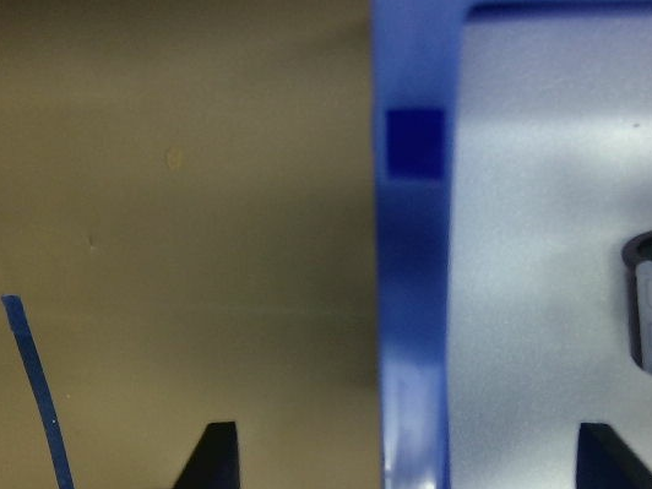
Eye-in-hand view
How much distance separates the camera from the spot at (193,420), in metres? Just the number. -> 0.28
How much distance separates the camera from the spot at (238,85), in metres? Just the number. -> 0.21
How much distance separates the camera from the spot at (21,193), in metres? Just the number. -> 0.24
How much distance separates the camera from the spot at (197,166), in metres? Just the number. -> 0.23
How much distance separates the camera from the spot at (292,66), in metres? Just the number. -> 0.21
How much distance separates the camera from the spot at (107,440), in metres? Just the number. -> 0.29
